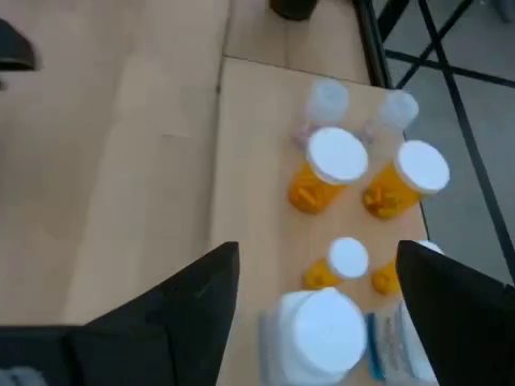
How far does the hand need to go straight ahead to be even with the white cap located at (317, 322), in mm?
40 millimetres
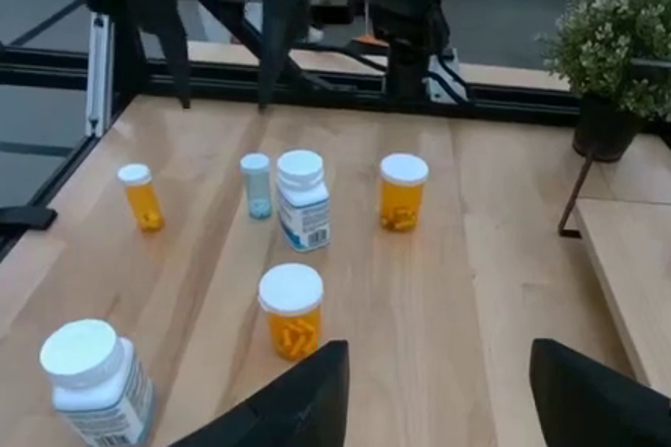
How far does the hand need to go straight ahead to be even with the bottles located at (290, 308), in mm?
203 millimetres
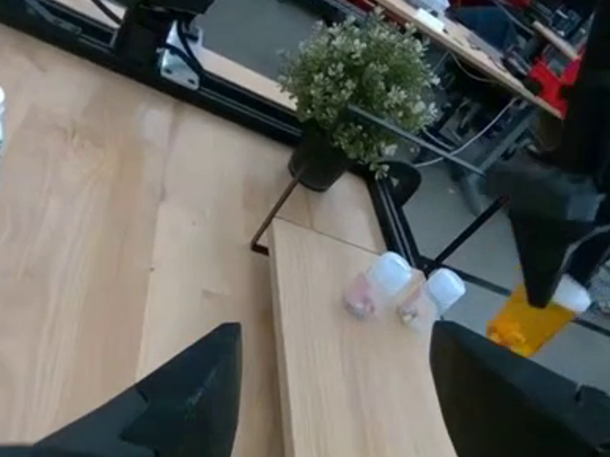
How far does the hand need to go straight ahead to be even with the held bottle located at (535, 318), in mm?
224 millimetres
